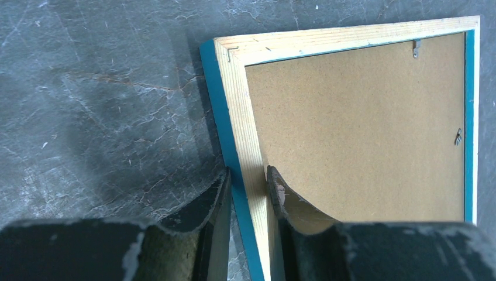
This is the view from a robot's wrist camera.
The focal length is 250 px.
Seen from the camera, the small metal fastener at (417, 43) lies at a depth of 9.2 inches.
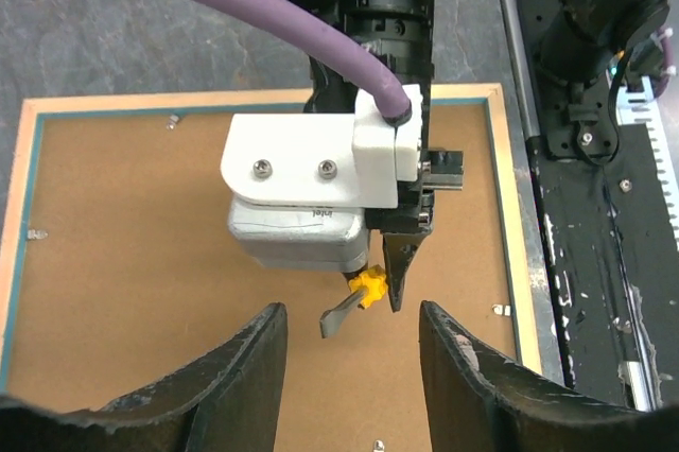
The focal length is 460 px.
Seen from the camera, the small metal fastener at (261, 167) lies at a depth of 5.4 inches.
